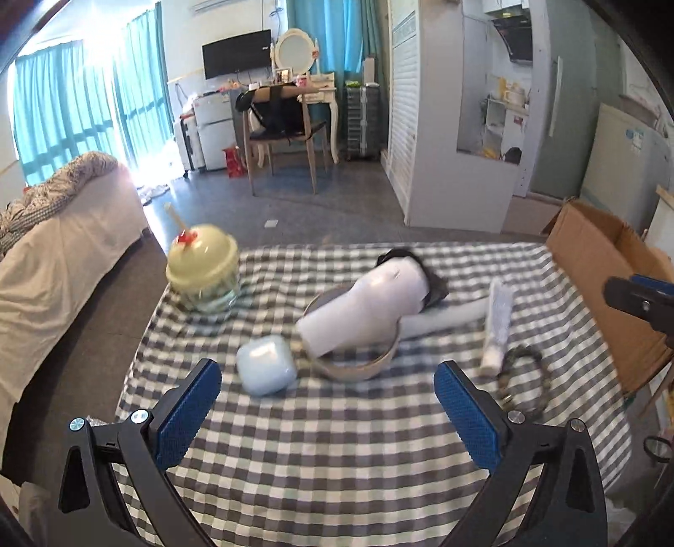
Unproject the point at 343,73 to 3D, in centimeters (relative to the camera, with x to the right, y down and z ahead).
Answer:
(14.2, -201.0, 179.7)

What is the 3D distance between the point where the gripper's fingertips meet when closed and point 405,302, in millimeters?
76

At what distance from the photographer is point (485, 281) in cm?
27.4

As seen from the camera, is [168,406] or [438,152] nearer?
[168,406]

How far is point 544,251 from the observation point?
28.3 centimetres

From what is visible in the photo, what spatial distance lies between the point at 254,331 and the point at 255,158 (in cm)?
254.5

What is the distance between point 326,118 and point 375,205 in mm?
1114

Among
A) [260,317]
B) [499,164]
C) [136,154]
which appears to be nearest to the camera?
[260,317]

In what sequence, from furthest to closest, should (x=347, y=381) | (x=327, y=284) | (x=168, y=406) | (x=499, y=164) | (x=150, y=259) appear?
(x=150, y=259), (x=499, y=164), (x=327, y=284), (x=347, y=381), (x=168, y=406)

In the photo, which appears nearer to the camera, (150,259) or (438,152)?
(438,152)

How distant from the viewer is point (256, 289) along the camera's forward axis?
285 mm

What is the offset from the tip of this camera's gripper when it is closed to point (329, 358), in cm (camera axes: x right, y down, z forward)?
(0.1, 2.7, 9.0)

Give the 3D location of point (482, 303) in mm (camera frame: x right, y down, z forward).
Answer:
(165, 16, 243)

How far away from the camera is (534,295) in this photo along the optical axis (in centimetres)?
25.1

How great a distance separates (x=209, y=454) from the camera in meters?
0.158

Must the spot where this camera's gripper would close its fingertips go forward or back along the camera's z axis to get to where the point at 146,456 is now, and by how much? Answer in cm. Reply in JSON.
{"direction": "back", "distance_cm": 8.7}

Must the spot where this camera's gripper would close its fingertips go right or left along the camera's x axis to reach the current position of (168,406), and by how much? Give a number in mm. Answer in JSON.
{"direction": "left", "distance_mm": 52}

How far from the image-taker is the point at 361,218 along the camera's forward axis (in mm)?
1392

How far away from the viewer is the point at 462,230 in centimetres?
129.6

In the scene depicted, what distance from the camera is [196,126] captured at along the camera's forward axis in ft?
6.262

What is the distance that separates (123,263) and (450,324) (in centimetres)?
170.1

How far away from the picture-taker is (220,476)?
14.5cm

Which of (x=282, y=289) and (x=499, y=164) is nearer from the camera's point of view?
(x=282, y=289)

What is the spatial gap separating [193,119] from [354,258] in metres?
2.577

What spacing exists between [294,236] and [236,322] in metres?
1.084

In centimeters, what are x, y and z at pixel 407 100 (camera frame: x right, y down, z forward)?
(40.5, -95.5, 102.0)

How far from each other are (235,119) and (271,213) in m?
1.262
